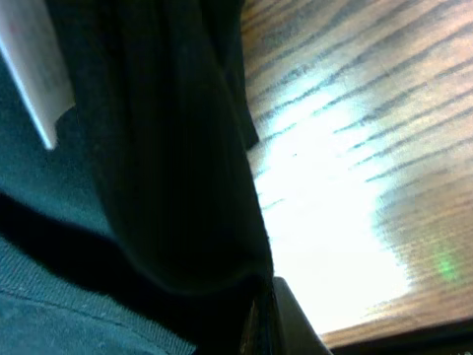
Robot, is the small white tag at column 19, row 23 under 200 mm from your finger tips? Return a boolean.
true
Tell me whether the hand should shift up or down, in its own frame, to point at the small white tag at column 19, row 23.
up
